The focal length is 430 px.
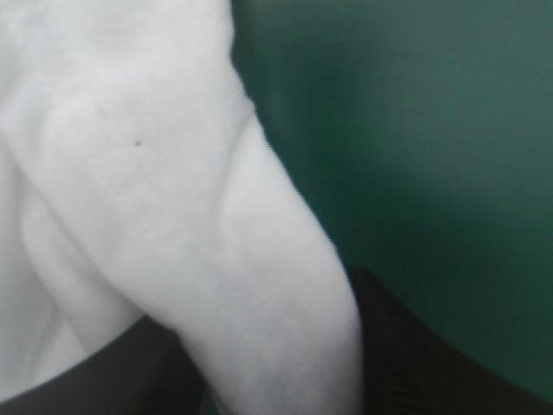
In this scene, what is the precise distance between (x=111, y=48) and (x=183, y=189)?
0.037 m

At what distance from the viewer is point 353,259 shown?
0.118 meters

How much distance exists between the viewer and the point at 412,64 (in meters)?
0.101

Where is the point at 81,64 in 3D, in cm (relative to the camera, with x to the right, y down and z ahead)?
(-4.5, -2.9, 10.0)

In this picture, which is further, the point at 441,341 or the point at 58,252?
the point at 58,252

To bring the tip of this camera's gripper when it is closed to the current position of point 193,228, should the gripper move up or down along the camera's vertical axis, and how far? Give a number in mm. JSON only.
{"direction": "up", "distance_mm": 23}

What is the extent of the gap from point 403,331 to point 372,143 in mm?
45

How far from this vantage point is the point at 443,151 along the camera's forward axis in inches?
4.20

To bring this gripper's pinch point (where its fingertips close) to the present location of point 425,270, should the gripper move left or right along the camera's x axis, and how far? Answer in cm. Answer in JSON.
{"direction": "right", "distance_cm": 4.0}

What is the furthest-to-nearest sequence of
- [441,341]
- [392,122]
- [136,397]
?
1. [392,122]
2. [441,341]
3. [136,397]

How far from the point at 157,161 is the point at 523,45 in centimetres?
8.5

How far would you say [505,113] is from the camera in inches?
3.97

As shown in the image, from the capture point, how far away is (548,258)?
11.2cm

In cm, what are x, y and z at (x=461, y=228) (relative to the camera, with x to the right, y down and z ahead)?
(4.9, 1.1, 11.3)

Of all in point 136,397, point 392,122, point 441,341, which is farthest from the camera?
point 392,122

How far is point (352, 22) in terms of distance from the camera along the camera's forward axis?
10.0 centimetres

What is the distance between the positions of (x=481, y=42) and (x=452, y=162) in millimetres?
28

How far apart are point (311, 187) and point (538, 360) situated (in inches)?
3.24

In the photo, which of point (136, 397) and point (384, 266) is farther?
point (384, 266)

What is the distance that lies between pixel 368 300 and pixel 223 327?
0.034 metres

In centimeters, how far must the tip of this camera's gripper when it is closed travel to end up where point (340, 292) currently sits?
2.9

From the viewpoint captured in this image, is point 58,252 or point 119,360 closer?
point 119,360

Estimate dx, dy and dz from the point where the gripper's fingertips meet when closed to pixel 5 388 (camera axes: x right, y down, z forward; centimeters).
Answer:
(-8.2, 2.8, 0.6)

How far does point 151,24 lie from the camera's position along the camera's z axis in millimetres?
99

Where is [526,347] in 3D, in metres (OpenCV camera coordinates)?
(0.071, 0.045, 0.121)

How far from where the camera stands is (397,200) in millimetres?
112

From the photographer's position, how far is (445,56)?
3.91 inches
